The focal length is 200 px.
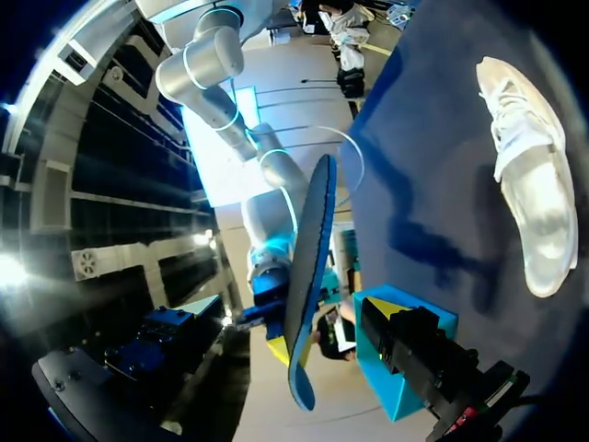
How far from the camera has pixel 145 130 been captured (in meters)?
3.49

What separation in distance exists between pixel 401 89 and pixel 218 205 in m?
1.80

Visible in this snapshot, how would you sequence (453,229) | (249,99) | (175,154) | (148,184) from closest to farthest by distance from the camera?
(453,229), (249,99), (148,184), (175,154)

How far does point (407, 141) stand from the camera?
15.53 inches

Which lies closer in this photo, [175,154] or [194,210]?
[175,154]

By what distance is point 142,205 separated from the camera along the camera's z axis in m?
3.62

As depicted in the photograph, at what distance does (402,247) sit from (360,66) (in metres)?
2.18

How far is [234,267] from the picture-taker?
91.75 inches

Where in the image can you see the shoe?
[525, 176]

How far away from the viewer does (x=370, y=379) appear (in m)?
0.46

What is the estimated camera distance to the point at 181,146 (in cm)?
495.1

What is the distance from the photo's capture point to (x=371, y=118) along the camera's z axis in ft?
1.78

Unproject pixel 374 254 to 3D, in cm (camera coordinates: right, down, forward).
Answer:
(32.9, 11.7, 73.4)

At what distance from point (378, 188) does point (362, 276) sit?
0.48m

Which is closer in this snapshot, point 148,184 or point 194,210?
point 148,184

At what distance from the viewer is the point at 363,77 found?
5.385 feet

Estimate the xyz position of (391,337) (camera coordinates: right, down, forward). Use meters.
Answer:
(0.041, 0.046, 0.063)

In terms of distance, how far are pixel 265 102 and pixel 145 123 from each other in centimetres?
396.4

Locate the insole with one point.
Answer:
(308,277)
